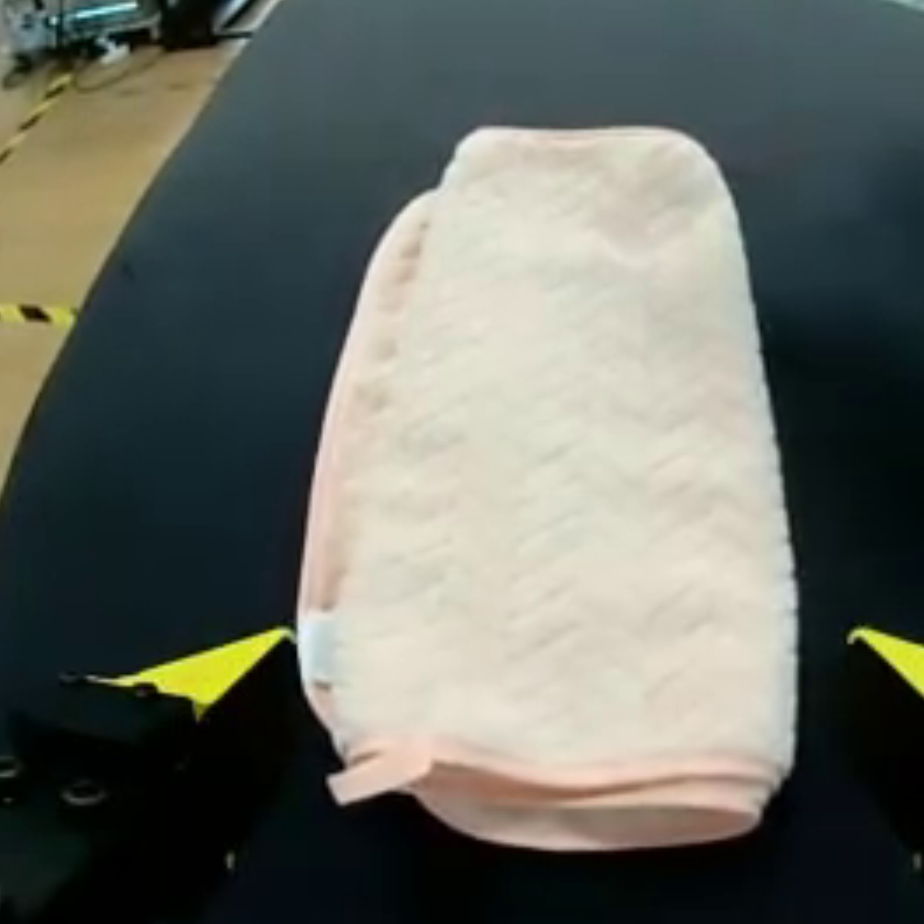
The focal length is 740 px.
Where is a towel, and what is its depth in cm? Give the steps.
Location: (547, 460)
Opposite edges: (313, 490), (782, 490)
Span in pixels = 782 - 313 = 469 px
True span ≈ 20.8 cm
Distance = focal length × true span / span in pixels = 740 × 20.8 / 469 = 32.8 cm
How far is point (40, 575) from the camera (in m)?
0.287
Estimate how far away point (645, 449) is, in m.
0.314
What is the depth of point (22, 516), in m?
0.304
